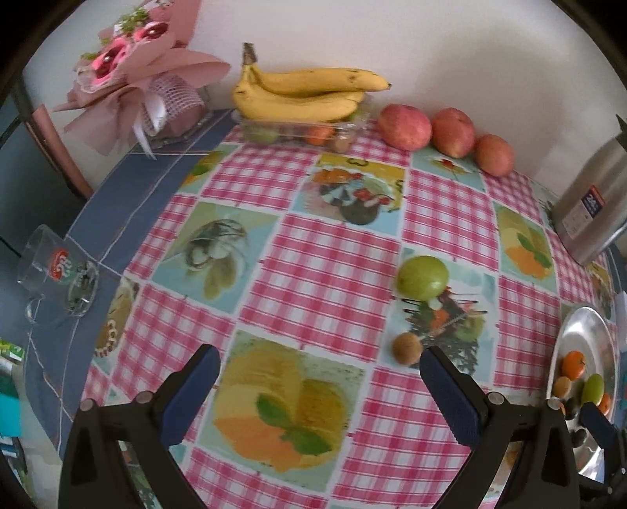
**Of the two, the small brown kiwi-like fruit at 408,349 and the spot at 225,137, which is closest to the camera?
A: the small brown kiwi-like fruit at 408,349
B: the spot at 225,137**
A

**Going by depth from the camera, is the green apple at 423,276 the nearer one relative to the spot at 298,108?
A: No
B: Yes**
B

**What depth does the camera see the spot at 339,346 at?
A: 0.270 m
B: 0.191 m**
B

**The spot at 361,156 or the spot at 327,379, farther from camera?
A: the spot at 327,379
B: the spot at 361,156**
B

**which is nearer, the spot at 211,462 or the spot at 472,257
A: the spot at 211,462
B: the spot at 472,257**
A

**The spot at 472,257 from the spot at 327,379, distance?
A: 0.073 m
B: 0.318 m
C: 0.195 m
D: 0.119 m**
C

